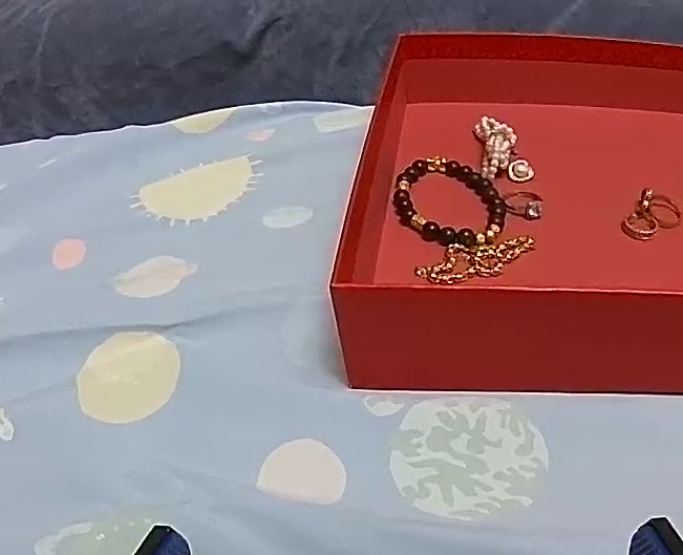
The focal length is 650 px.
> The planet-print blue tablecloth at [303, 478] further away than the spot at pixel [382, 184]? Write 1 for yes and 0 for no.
0
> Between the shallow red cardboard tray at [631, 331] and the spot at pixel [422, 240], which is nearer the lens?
the shallow red cardboard tray at [631, 331]
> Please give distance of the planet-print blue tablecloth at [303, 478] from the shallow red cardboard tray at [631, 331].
11.8 centimetres
